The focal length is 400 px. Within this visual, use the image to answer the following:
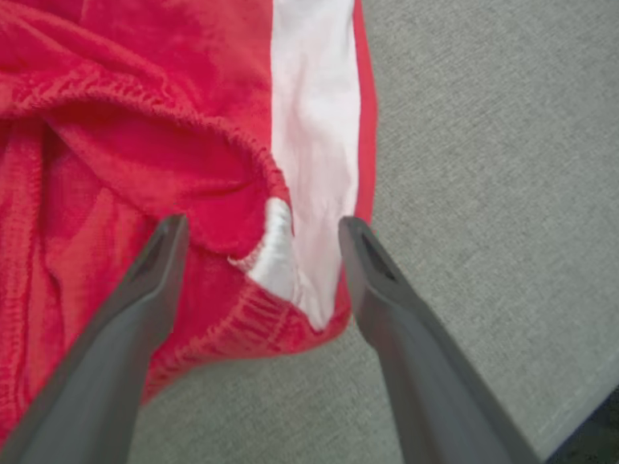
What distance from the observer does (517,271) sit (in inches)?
5.82

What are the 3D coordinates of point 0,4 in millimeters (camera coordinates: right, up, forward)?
(-98, 72, 109)

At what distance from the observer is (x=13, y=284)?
0.351ft

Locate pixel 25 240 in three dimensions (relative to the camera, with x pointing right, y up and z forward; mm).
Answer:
(-84, -3, 109)

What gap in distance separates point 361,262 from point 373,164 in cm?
5.2

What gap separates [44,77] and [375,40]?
0.12 metres

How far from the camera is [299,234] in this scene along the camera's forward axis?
121mm

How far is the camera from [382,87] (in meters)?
0.15

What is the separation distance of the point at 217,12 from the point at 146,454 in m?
0.14

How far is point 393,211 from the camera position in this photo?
0.475 feet

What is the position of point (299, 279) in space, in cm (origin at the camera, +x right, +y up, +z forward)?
(-0.3, -1.3, 11.5)

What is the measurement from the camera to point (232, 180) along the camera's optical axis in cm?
12.0

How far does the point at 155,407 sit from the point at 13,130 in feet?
0.32

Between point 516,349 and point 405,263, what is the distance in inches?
1.88

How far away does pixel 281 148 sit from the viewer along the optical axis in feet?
0.42

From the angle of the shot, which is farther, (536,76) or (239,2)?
(536,76)

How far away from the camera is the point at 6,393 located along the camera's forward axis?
0.10m

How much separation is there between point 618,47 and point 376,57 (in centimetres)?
11.1

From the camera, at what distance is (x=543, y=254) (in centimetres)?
15.1

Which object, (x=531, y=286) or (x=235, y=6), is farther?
(x=531, y=286)

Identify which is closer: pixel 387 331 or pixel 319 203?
pixel 387 331

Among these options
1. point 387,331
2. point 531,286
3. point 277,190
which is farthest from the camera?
point 531,286

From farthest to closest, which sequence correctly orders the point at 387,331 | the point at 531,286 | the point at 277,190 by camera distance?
1. the point at 531,286
2. the point at 277,190
3. the point at 387,331
